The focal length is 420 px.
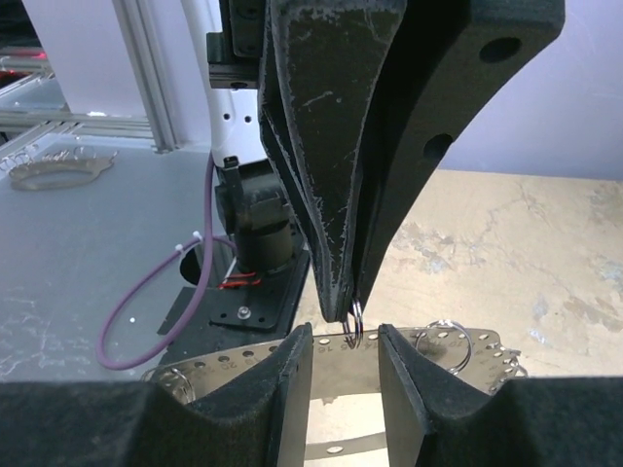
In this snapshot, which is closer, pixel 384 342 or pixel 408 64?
pixel 408 64

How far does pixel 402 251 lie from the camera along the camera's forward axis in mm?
520

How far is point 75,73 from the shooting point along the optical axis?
0.93 metres

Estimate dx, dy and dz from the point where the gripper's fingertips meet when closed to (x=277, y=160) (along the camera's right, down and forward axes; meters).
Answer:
(-0.024, -0.055, 0.010)

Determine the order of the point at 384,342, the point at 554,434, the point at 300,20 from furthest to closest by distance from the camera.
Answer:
the point at 384,342, the point at 300,20, the point at 554,434

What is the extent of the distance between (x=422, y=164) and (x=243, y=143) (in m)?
0.30

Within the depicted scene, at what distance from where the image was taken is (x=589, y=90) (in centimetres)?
57.8

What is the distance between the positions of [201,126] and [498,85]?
0.71 meters

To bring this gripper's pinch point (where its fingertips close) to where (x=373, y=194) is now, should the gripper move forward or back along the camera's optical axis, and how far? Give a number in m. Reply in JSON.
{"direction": "back", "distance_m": 0.027}

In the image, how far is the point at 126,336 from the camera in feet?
1.43

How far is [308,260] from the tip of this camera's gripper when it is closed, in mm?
362

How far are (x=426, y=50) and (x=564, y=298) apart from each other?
45.0 cm

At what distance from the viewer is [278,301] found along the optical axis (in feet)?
1.49

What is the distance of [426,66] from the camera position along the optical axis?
0.09 meters

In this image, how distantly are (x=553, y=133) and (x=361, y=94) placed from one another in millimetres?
663

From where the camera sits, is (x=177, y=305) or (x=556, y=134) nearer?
(x=177, y=305)

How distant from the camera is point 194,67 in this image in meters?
0.69

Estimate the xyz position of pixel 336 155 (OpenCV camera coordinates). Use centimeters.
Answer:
(0.6, -1.9, 10.5)

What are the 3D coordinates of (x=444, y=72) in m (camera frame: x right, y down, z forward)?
(0.027, -0.033, 0.085)

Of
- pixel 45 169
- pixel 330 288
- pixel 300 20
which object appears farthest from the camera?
pixel 45 169

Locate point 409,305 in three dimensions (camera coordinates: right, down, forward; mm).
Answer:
(106, 79, 450)

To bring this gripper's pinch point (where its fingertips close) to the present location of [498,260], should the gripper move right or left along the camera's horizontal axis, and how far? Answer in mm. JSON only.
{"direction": "right", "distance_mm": 216}

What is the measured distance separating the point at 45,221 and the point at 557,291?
658 millimetres

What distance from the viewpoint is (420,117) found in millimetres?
98

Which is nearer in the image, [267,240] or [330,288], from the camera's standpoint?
[330,288]

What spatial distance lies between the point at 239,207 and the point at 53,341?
0.763 feet

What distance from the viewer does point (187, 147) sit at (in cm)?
75.3
